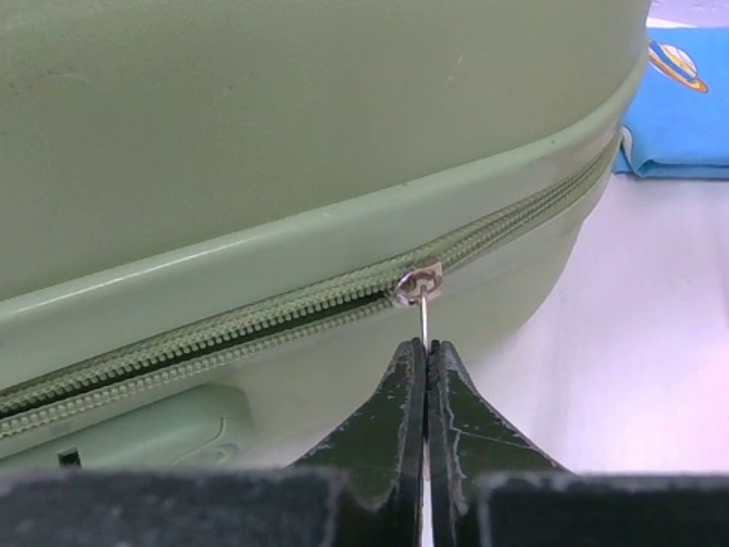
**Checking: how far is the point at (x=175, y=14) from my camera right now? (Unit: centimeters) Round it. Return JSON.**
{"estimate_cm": 10}

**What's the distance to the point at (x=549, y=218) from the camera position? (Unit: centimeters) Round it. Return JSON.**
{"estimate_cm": 17}

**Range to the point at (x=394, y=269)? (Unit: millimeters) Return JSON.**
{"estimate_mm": 151}

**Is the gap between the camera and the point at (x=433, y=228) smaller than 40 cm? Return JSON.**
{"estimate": true}

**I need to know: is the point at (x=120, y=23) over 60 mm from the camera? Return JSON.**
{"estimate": true}

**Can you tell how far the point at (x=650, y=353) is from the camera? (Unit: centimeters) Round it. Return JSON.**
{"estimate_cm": 27}

